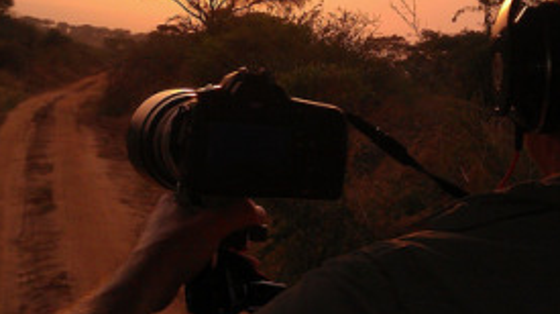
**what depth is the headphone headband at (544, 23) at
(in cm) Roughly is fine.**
68 cm.

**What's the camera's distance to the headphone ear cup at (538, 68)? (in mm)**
705 mm.

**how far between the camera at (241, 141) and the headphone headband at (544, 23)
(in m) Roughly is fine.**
0.23 m.

